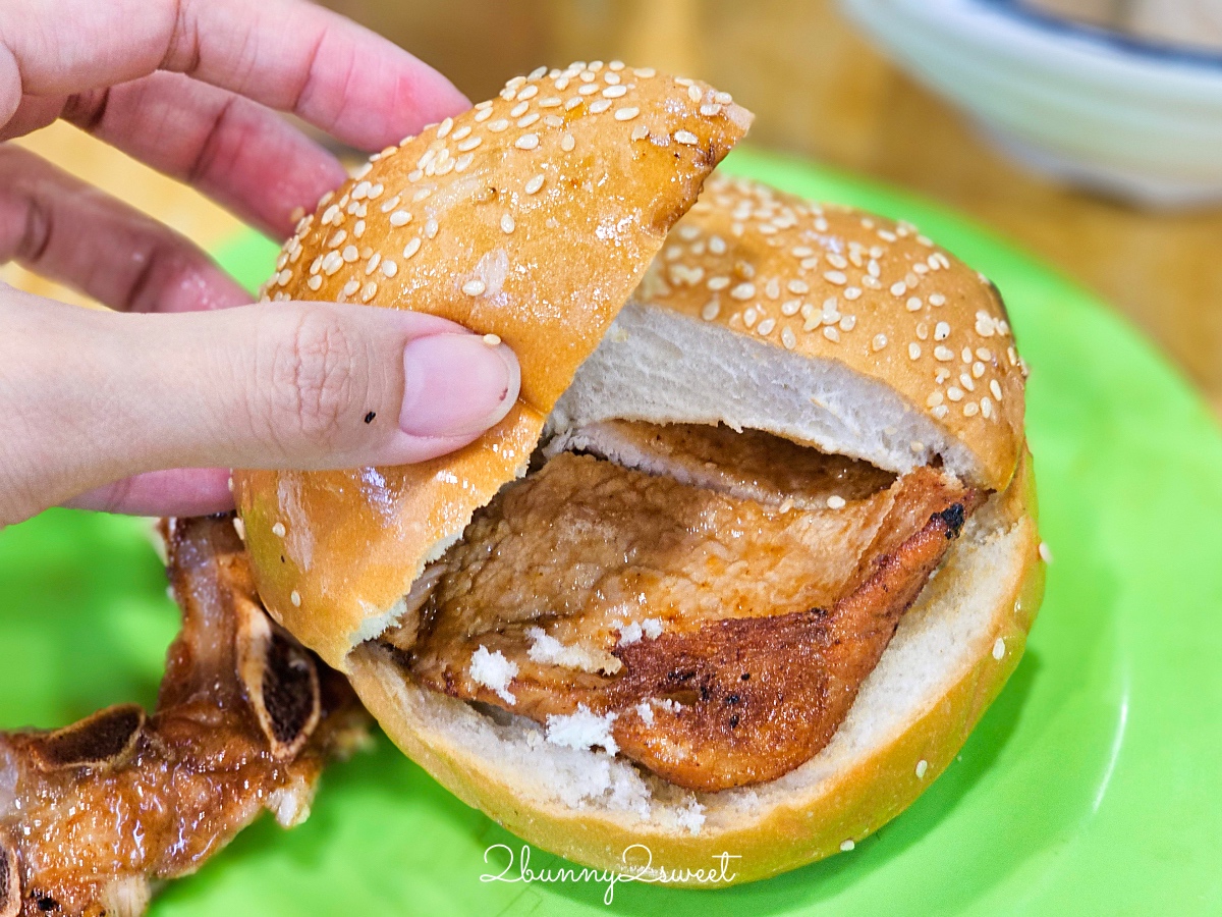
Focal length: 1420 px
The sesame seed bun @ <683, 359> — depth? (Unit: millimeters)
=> 199 mm.
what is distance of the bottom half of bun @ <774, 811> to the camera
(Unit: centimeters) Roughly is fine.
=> 18 cm.
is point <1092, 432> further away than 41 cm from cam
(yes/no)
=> No.
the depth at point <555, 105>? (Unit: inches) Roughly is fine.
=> 7 in.
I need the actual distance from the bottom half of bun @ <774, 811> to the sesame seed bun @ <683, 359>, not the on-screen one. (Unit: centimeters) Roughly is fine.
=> 6 cm.
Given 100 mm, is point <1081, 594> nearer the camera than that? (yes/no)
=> No.
